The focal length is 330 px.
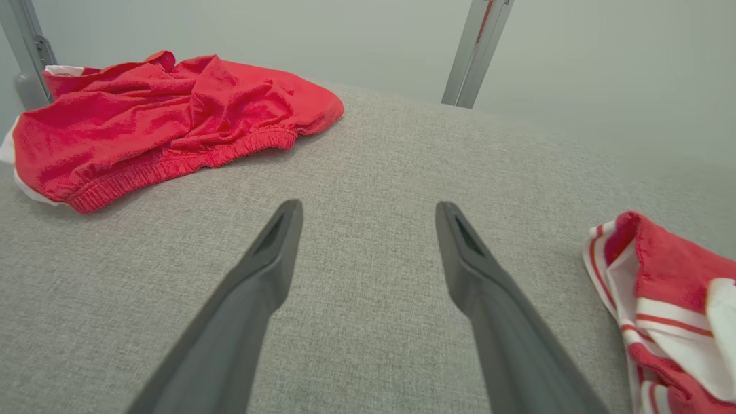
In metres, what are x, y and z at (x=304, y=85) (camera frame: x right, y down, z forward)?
(-0.069, -0.132, 0.354)

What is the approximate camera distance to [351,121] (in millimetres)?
346

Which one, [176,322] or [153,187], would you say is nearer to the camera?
[176,322]

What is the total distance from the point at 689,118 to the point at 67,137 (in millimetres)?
1039

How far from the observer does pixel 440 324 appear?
19.5cm

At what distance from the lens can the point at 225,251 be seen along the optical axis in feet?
0.68

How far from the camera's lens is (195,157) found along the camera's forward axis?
0.846 ft

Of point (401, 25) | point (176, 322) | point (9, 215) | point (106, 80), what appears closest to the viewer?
point (176, 322)

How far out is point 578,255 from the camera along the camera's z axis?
0.816 ft

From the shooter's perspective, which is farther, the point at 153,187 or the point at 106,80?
the point at 106,80

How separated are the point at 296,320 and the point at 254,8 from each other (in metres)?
0.71

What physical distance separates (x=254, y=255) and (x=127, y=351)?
13.4 centimetres

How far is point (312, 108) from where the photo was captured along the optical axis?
302 mm

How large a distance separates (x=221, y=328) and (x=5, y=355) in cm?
17.6

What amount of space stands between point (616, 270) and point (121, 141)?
1.171 ft

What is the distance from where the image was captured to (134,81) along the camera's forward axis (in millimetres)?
256

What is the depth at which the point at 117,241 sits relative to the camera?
201 millimetres

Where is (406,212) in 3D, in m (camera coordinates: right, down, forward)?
(0.029, 0.004, 0.254)

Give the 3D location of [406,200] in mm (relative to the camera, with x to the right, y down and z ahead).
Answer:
(30, -5, 263)

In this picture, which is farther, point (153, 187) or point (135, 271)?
point (153, 187)

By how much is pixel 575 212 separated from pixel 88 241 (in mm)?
361

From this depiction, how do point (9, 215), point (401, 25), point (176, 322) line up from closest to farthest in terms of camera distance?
point (176, 322)
point (9, 215)
point (401, 25)

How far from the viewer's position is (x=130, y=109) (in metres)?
0.26
